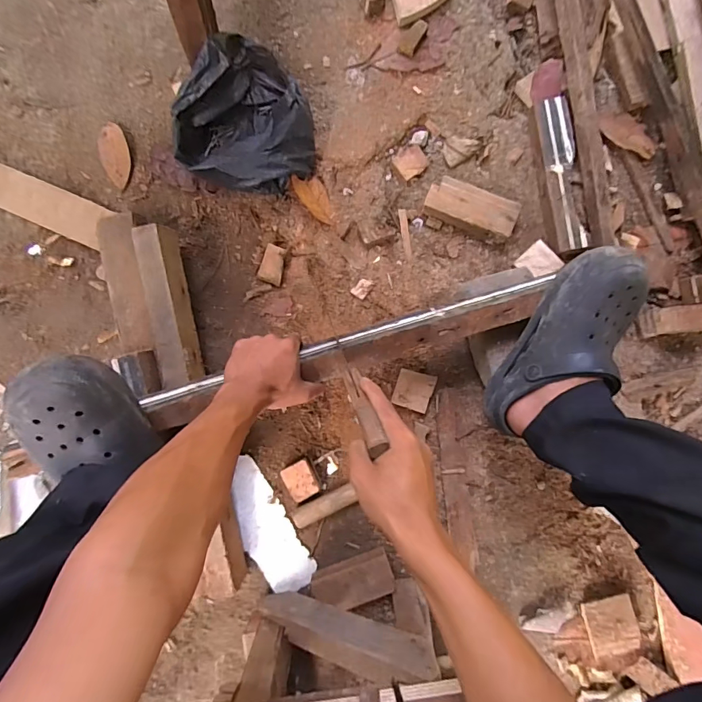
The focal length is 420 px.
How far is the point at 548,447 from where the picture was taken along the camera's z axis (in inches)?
19.53

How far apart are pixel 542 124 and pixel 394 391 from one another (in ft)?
1.580

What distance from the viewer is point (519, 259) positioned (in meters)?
0.676

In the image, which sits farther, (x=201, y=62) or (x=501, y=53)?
(x=501, y=53)

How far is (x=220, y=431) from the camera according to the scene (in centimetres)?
38.6

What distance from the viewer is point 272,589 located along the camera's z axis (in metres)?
0.655

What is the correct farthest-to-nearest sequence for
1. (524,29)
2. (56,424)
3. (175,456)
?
(524,29) → (56,424) → (175,456)

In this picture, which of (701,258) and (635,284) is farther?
(701,258)

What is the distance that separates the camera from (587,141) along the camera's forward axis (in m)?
0.670

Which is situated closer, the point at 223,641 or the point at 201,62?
the point at 201,62

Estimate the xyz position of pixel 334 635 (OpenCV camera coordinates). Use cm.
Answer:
(-2.0, 35.6, 53.1)

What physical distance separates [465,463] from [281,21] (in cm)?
77.1

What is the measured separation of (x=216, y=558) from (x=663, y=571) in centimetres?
53.6

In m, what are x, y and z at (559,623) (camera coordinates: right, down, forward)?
(0.324, 0.423, 0.658)

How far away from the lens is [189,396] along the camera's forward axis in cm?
52.6

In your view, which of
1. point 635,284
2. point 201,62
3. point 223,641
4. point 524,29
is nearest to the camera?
point 635,284

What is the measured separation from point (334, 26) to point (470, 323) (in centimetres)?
54.4

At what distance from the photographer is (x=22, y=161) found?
65.0cm

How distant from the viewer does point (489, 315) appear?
0.560m

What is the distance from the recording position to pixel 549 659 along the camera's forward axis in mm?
664

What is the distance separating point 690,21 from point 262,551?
1070mm

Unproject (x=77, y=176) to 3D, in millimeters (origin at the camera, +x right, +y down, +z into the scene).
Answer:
(-425, -271, 658)

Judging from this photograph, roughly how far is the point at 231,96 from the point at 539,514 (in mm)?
810
